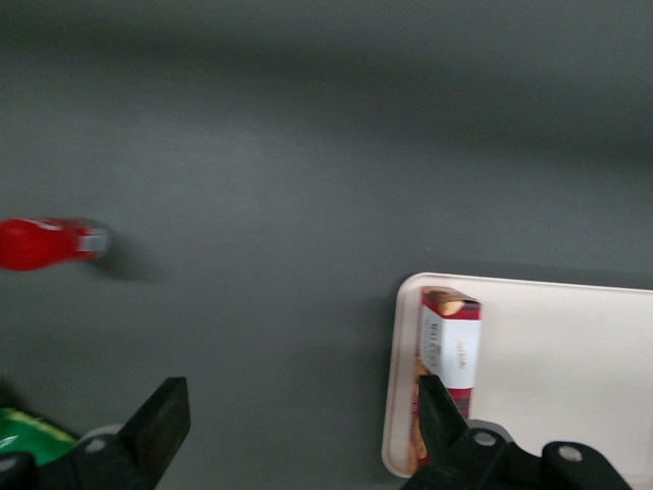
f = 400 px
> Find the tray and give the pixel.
x=570, y=357
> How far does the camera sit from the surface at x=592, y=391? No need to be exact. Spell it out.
Fifty centimetres
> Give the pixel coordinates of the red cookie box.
x=448, y=348
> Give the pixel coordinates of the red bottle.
x=46, y=244
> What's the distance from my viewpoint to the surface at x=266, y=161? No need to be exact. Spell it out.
Forty-seven centimetres
